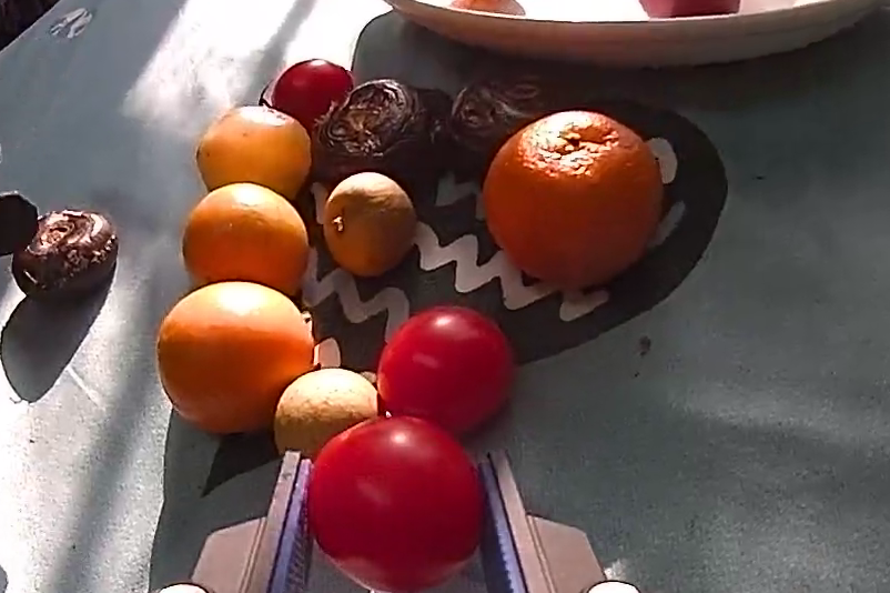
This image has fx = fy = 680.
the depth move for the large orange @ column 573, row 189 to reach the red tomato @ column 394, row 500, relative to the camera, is closer
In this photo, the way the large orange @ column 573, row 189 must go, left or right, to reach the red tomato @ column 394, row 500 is left.
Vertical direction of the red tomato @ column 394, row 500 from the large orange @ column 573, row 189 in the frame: down
